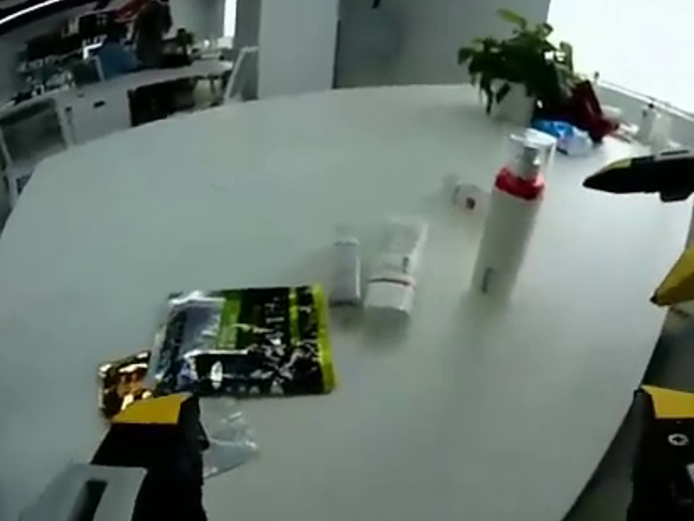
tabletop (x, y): (427, 434)
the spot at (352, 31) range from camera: 312.6 cm
